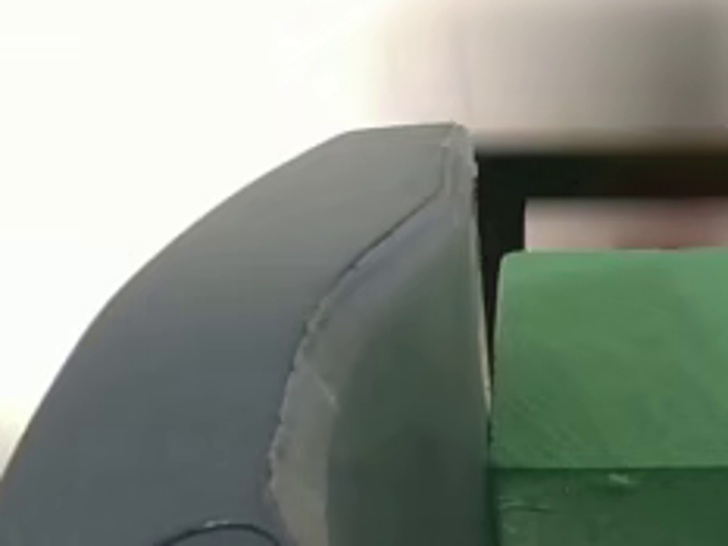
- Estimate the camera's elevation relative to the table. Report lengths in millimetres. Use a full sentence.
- The lens's height over the table is 246 millimetres.
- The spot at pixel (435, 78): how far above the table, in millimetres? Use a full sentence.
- Relative to the table, the height of the spot at pixel (435, 78) is 0 millimetres.
